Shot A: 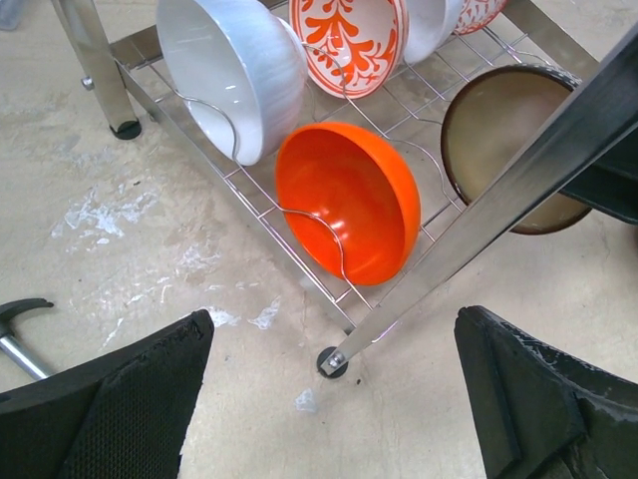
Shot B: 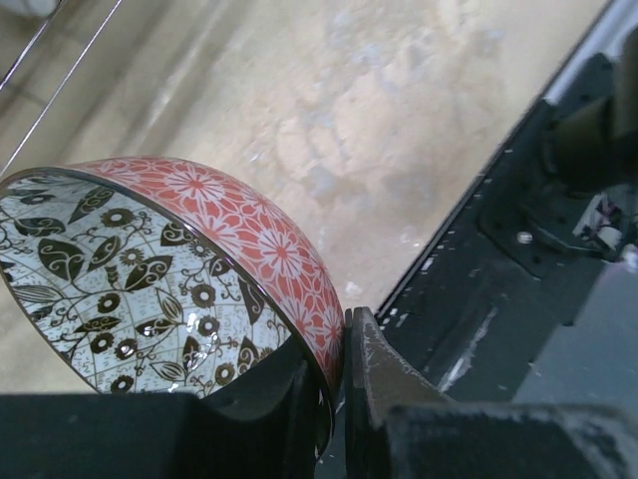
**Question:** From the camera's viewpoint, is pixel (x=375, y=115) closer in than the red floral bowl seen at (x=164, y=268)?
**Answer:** no

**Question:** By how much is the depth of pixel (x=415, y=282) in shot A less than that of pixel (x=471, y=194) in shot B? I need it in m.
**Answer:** 0.146

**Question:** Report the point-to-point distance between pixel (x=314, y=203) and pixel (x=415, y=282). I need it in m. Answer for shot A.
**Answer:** 0.149

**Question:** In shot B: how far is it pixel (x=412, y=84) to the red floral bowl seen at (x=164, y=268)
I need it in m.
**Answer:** 0.240

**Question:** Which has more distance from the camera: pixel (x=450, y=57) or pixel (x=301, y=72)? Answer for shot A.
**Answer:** pixel (x=450, y=57)

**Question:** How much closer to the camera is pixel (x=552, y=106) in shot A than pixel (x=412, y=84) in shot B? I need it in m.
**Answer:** 0.080

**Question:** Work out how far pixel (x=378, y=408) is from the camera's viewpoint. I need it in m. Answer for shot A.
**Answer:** 0.322

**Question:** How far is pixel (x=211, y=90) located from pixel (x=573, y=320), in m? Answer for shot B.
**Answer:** 0.312

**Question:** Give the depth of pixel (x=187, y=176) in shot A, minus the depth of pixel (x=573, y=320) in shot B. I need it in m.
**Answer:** 0.063

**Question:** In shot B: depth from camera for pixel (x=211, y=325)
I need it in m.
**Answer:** 0.168

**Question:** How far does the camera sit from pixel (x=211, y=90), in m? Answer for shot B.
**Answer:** 0.293

